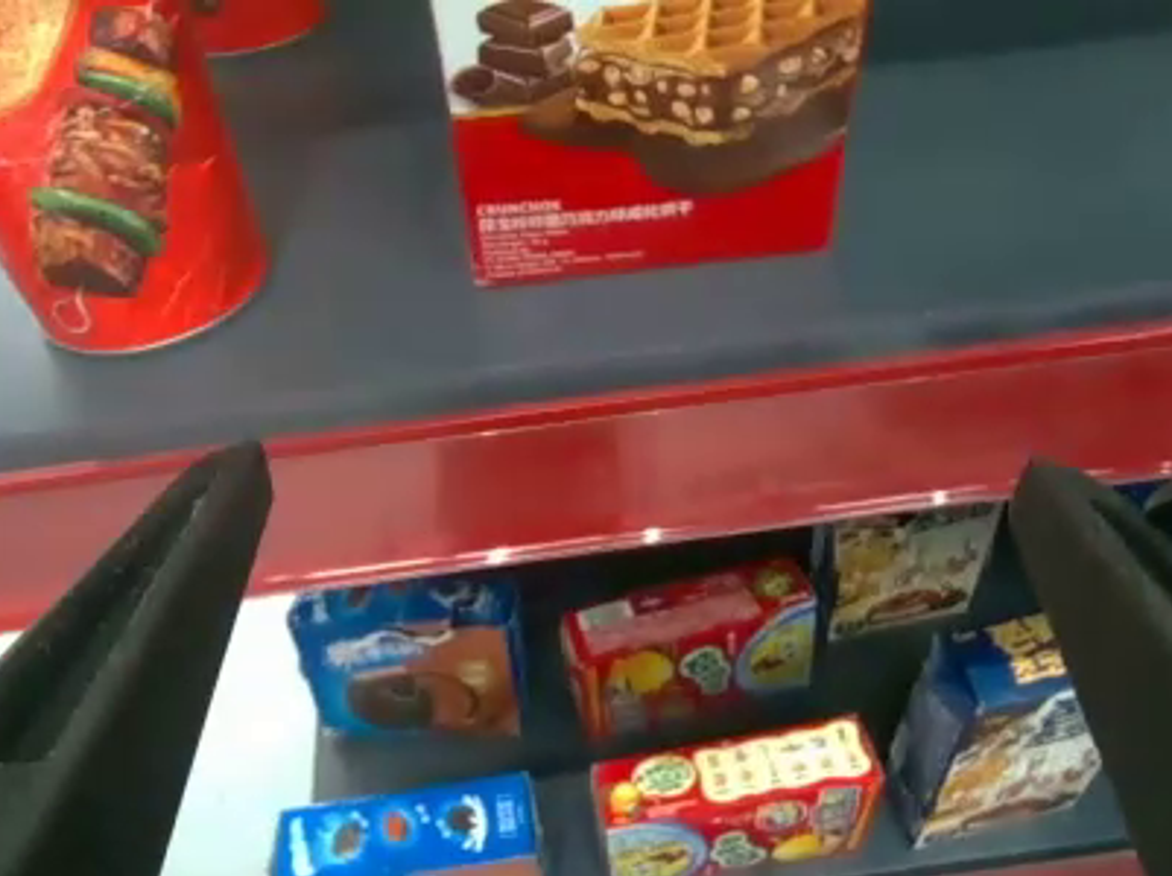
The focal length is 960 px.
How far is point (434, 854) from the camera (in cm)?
48.2
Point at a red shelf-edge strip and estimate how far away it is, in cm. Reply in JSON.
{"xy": [586, 477], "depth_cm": 23.9}
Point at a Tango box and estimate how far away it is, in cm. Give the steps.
Position in the image: (653, 112)
Endpoints: (454, 143), (843, 143)
Size in pixels = 843 − 454 = 389 px
Physical size ≈ 9.6 cm
Distance from the camera = focal length × physical size ÷ size in pixels = 960 × 9.6 ÷ 389 = 23.7 cm
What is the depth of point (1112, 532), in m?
0.108
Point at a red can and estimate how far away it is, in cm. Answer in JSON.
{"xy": [54, 91], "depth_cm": 20.9}
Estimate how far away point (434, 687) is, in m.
0.585
